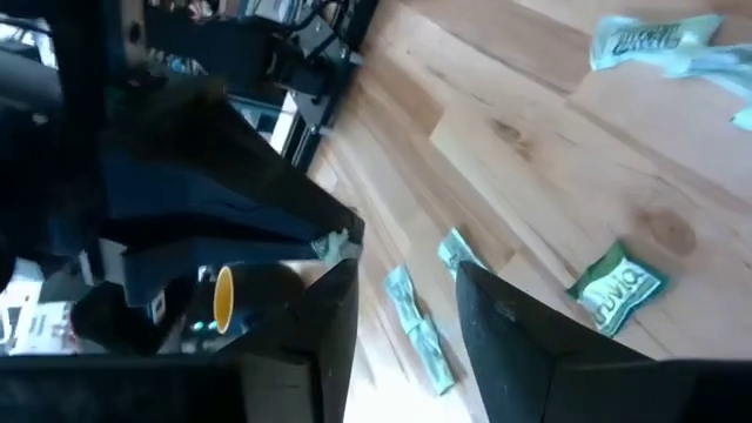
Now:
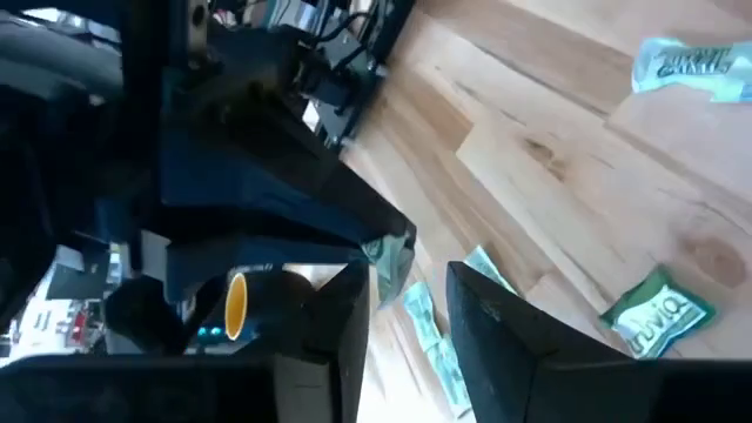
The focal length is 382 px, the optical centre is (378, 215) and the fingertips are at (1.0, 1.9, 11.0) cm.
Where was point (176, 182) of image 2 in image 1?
[123, 197]
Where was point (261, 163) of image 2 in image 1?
[207, 174]
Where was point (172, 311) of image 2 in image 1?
[141, 313]
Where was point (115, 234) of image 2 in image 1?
[69, 245]
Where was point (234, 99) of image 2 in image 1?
[175, 114]
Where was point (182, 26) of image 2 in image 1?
[119, 43]
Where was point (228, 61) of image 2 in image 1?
[176, 72]
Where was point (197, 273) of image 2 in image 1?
[157, 276]
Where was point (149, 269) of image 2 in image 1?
[111, 275]
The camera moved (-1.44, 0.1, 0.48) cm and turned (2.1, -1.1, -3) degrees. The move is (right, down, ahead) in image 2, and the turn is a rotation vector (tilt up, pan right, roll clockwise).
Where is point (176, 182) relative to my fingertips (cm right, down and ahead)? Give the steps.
Match in image 1: (123, 197)
Lens distortion: small
Corrected for the turn = (123, 197) rotated by (-2.1, 1.1, 3) degrees = (135, 198)
Parallax in x = 135 − 176 = -41 px
Pixels from centre = 135 − 378 = -243 px
Depth = (focal length × move right − pixels from centre × move ahead) / parallax = (382 × (-1.44) − (-243) × 0.48) / (-41) = (-550.08 − (-116.64)) / (-41) = -433.44 / (-41) = 10.6 cm
Right of the camera = (x − centre x) × depth / focal length = (176 − 378) × 10.6 / 382 = -5.6 cm
Down from the camera = (y − centre y) × depth / focal length = (182 − 215) × 10.6 / 382 = -0.9 cm
Offset = (right, down, depth) − fingertips = (-5.6, -0.9, 10.6) − (1.0, 1.9, 11.0) = (-6.6, -2.8, -0.4) cm
Between the fingers? no
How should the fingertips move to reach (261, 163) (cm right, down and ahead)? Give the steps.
Match in image 1: (207, 174)
Lens distortion: small
Corrected for the turn = (207, 174) rotated by (-2.1, 1.1, 3) degrees = (218, 180)
Parallax in x = 218 − 261 = -43 px
Pixels from centre = 218 − 378 = -160 px
Depth = (focal length × move right − pixels from centre × move ahead) / parallax = (382 × (-1.44) − (-160) × 0.48) / (-43) = (-550.08 − (-76.8)) / (-43) = -473.28 / (-43) = 11.0 cm
Right of the camera = (x − centre x) × depth / focal length = (261 − 378) × 11.0 / 382 = -3.4 cm
Down from the camera = (y − centre y) × depth / focal length = (163 − 215) × 11.0 / 382 = -1.5 cm
Offset = (right, down, depth) − fingertips = (-3.4, -1.5, 11.0) − (1.0, 1.9, 11.0) = (-4.4, -3.4, 0.0) cm
Between the fingers? no
